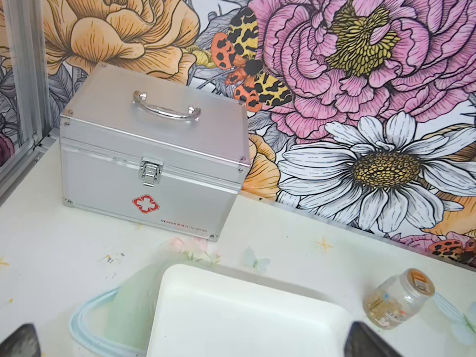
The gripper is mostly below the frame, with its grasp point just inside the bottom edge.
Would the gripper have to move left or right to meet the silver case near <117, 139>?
left
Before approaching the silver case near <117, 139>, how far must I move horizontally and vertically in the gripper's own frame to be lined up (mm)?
left: 102, down: 64
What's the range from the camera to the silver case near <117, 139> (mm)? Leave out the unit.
402
